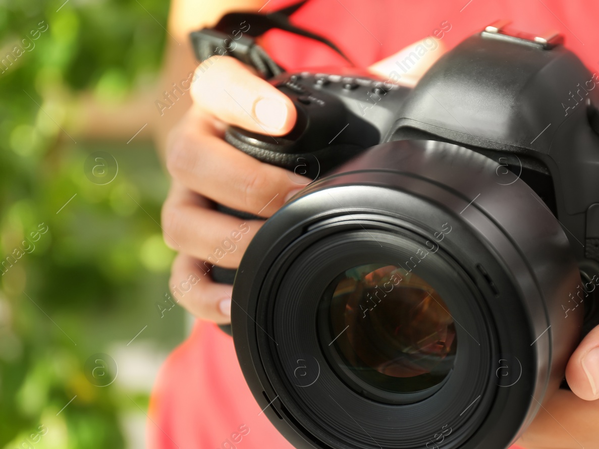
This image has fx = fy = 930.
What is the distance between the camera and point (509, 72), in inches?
10.9 in
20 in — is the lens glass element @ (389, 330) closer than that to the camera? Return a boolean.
True
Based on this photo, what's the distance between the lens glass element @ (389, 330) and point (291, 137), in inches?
2.8 in
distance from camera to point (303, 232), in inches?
10.4 in
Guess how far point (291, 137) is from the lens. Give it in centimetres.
30.4 cm
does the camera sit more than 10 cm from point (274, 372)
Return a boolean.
True
